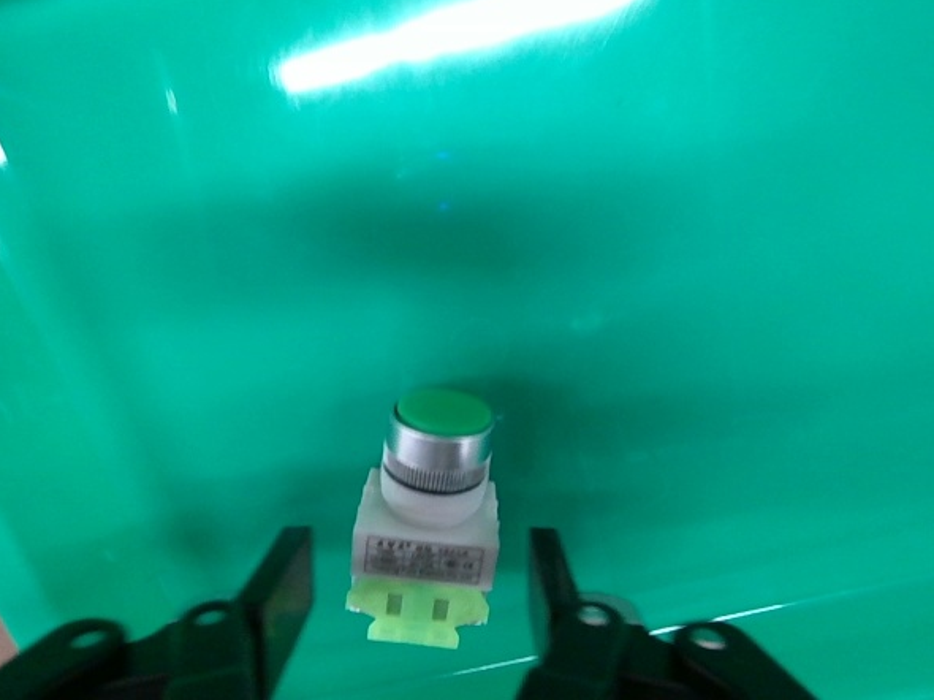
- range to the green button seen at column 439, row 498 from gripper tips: 3 centimeters
